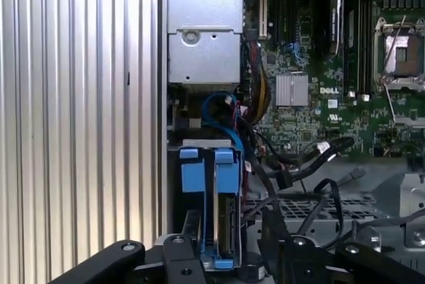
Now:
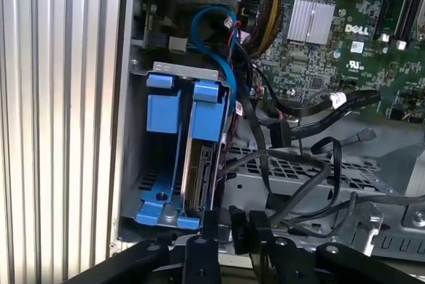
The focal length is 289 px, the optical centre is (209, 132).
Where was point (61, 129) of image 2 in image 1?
[96, 206]
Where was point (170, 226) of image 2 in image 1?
[209, 270]
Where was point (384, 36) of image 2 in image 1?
[351, 92]
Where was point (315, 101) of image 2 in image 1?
[308, 151]
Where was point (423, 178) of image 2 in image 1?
[410, 201]
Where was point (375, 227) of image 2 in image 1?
[376, 246]
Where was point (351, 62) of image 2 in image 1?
[330, 115]
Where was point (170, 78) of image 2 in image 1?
[196, 150]
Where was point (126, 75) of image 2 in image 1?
[165, 153]
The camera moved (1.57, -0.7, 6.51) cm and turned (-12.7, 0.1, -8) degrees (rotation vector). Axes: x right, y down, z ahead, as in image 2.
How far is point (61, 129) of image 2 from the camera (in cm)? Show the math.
Same point in image 1: (96, 206)
Lens distortion: small
Corrected for the turn = (96, 206) rotated by (12.7, -0.1, 8) degrees = (94, 125)
Parallax in x = 94 - 61 = 33 px
Pixels from centre = 94 - 209 = -115 px
Depth = (focal length * move right - pixels from centre * move ahead) / parallax = (289 * 1.57 - (-115) * 6.51) / 33 = (453.73 - (-748.65)) / 33 = 1202.38 / 33 = 36.4 cm
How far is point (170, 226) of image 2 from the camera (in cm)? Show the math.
Same point in image 1: (209, 270)
Lens distortion: small
Corrected for the turn = (209, 270) rotated by (12.7, -0.1, 8) degrees = (195, 197)
Parallax in y = 197 - 226 = -29 px
Pixels from centre = 197 - 132 = 65 px
Depth = (focal length * move down - pixels from centre * move ahead) / parallax = (289 * (-0.7) - 65 * 6.51) / (-29) = (-202.3 - 423.15) / (-29) = -625.45 / (-29) = 21.6 cm
